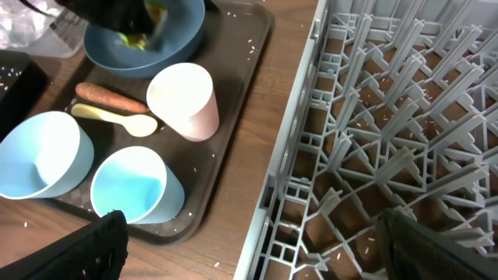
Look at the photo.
Query: What lateral offset separates the black tray near (223, 54) from the gripper's fingertips (millimeters)? Number only. Count right as positive.
Result: -40
Query: Operator check: the pink cup left or right of TCP?
Result: left
Query: Estimate the distance between the camera and the pink cup. [millimeters] Number only.
Result: 319
Query: Whether the carrot is to the gripper's right.
Result: no
Query: In the direction the fingers point, how far is the black tray near (223, 54) ahead of the jaws (millimeters)? Number only.
Result: 358
